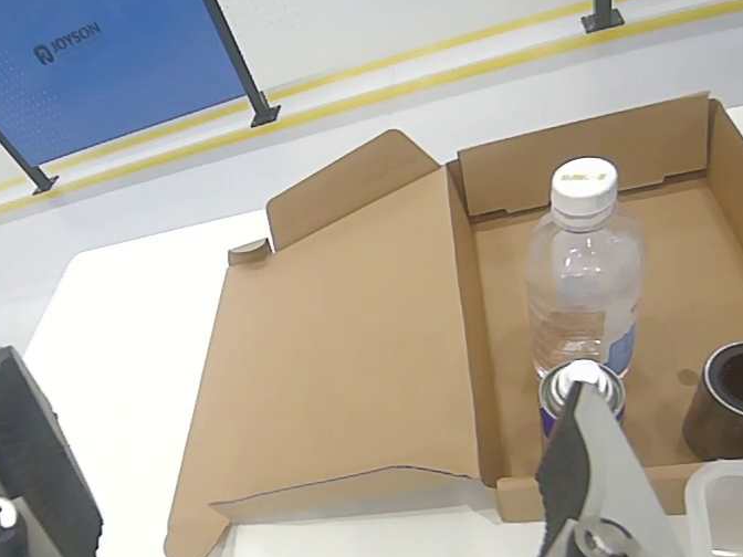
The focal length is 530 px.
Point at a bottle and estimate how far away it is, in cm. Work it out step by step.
Location: (586, 248)
Edge pixels: (526, 266), (642, 266)
Apparent size = 642 - 526 = 116 px
True size ≈ 6.0 cm
Distance = focal length * true size / apparent size = 530 * 6.0 / 116 = 27.4 cm
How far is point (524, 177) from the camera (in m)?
0.478
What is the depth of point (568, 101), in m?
1.808
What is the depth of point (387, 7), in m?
2.159
